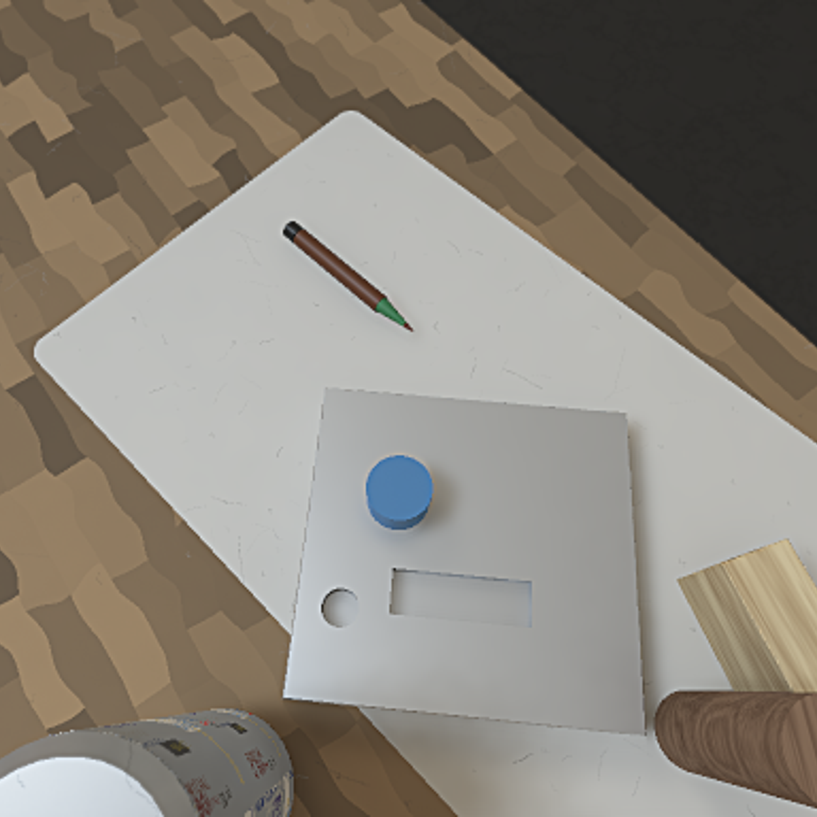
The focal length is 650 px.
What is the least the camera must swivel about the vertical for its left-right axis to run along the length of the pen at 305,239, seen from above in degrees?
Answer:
43
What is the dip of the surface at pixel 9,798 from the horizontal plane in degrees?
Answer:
0
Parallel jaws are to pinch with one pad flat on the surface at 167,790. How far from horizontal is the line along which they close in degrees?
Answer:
44
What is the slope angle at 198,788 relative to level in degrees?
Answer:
90
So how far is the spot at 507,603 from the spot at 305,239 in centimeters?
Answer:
19.2
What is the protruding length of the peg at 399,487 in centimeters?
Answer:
1.7
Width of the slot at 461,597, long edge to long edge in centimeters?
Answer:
1.7
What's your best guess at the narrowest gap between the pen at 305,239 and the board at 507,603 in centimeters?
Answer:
3.7
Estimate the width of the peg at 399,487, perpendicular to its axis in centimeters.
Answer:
2.5
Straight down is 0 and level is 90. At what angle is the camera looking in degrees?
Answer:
23
